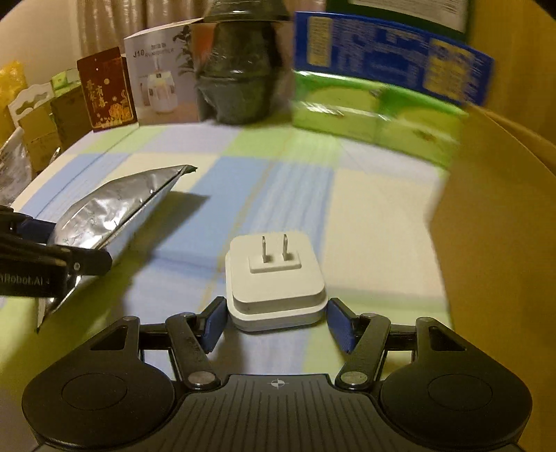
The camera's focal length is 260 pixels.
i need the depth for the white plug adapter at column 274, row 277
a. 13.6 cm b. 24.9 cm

a

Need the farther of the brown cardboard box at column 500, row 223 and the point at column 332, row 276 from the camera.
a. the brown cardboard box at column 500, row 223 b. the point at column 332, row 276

b

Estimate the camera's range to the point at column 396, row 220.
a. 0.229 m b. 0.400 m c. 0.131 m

a

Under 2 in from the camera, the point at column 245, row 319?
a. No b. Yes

a

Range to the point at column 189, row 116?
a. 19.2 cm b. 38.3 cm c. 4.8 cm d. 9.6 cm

b

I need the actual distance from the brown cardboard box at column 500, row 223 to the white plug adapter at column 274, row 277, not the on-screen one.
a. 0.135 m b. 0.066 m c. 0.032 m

a

